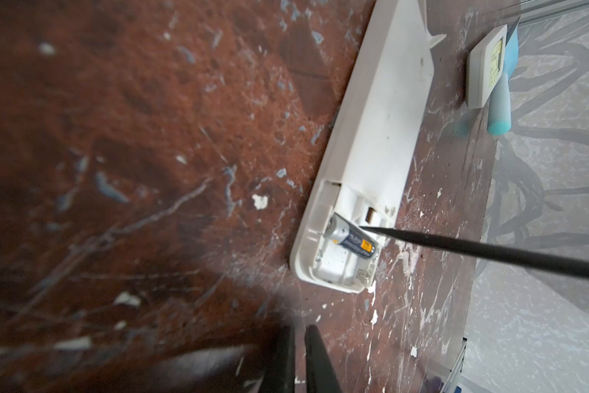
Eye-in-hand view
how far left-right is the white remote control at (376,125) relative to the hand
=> Taken left-right from the claw, the white remote control at (376,125) is located 33 mm to the right.
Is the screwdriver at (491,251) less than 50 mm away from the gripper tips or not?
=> nope
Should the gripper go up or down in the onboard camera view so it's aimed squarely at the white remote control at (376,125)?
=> Judging by the wrist camera, the tool tip reaches alignment with the white remote control at (376,125) by moving up.
